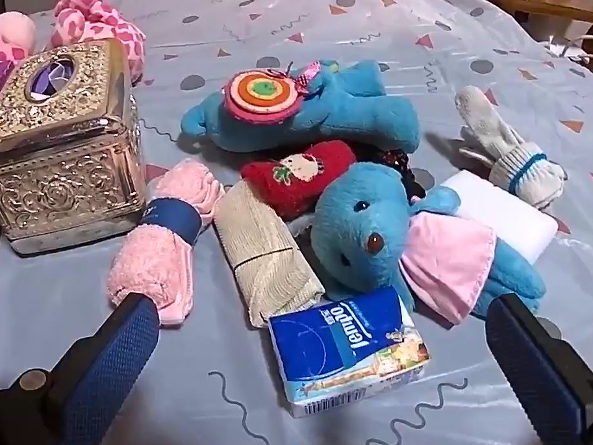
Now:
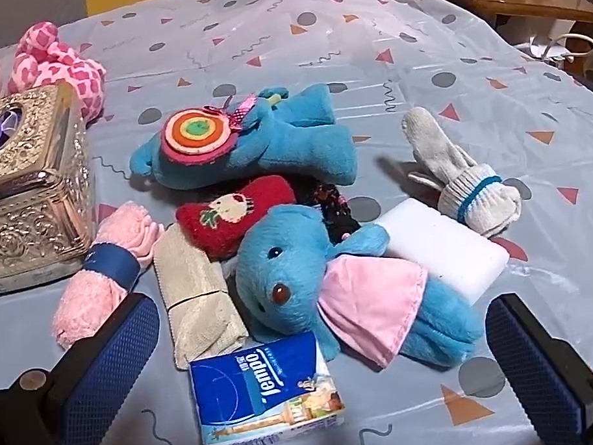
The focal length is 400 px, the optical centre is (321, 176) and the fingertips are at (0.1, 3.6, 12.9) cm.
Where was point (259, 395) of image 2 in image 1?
[348, 347]
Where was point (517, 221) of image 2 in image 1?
[559, 198]
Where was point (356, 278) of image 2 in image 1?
[437, 234]
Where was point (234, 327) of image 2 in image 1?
[311, 282]
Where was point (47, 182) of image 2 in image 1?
[110, 130]
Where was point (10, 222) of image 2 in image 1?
[63, 172]
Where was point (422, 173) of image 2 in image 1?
[473, 148]
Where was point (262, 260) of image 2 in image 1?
[349, 212]
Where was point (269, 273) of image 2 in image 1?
[361, 224]
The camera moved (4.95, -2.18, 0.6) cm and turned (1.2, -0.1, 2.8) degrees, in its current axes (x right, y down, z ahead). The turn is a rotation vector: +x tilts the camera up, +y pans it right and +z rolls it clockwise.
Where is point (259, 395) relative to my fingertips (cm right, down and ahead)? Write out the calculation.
Match in image 1: (348, 347)
Lens distortion: too large to triangulate
Depth ~ 17.9 cm
Right of the camera ~ -3.2 cm
Down from the camera ~ 11.1 cm
From the fingertips = (right, down, depth) - fingertips = (-3.2, 11.1, 17.9) - (0.1, 3.6, 12.9) = (-3.3, 7.5, 5.0) cm
Between the fingers? no
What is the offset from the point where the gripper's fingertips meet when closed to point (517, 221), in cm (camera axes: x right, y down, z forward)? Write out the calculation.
Match in image 1: (559, 198)
Lens distortion: too large to triangulate
Depth ~ 31.2 cm
Right of the camera ~ 16.8 cm
Down from the camera ~ 3.9 cm
From the fingertips = (right, down, depth) - fingertips = (16.8, 3.9, 31.2) - (0.1, 3.6, 12.9) = (16.7, 0.3, 18.3) cm
Between the fingers? no
